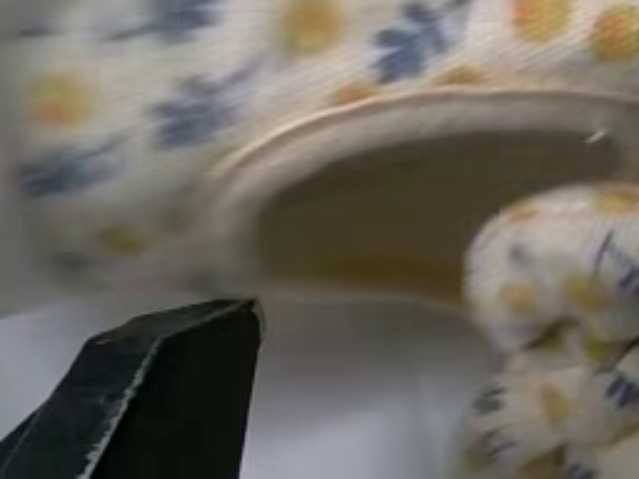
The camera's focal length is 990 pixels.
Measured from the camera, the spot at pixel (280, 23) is 9.0 cm away.
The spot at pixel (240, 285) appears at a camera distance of 11.1 cm.
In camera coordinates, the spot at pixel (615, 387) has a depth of 11.0 cm.
